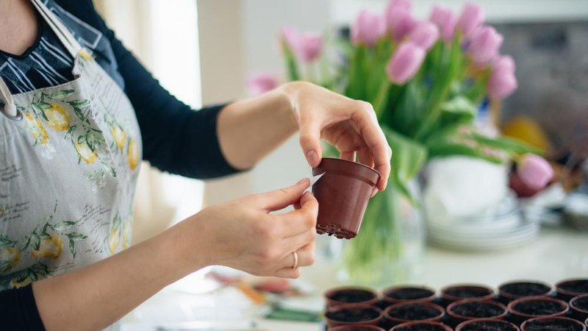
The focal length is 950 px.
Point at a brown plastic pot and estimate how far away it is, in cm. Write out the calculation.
Pixel: (342, 196)
Endpoints: (336, 237), (348, 161)
Size in the image = √((348 - 336)² + (237 - 161)²) = 77 px
True size ≈ 7.9 cm
Depth = focal length · true size / size in the image = 950 · 7.9 / 77 = 97.5 cm
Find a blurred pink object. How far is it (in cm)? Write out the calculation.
Pixel: (405, 62)
Endpoints: (392, 81), (417, 45)
Size in the image = √((417 - 392)² + (81 - 45)²) = 44 px
True size ≈ 6.0 cm
Depth = focal length · true size / size in the image = 950 · 6.0 / 44 = 129.5 cm
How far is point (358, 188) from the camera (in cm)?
98.0
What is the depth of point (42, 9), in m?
1.05
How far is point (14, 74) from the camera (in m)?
0.99
